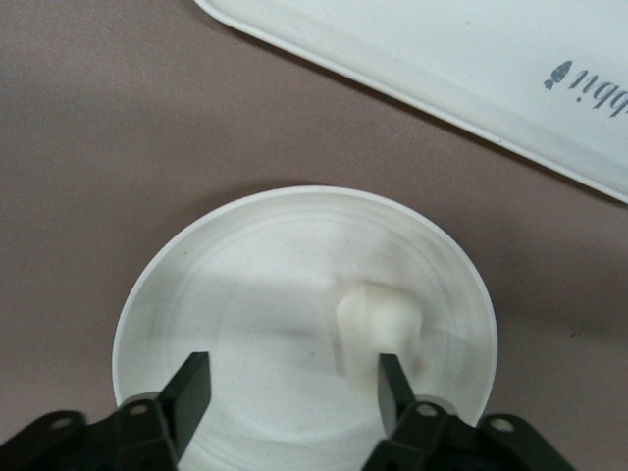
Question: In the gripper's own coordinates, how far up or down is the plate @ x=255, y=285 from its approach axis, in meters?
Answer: Up by 0.035 meters

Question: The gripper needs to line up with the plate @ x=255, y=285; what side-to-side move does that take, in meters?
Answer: Left by 0.022 meters

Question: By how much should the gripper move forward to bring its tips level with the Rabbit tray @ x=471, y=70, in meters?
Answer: 0.031 meters

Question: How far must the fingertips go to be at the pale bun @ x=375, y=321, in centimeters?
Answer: 6.0 centimeters

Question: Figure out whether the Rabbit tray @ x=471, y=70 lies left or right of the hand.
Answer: Right

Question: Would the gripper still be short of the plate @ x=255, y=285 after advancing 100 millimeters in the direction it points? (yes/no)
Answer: No

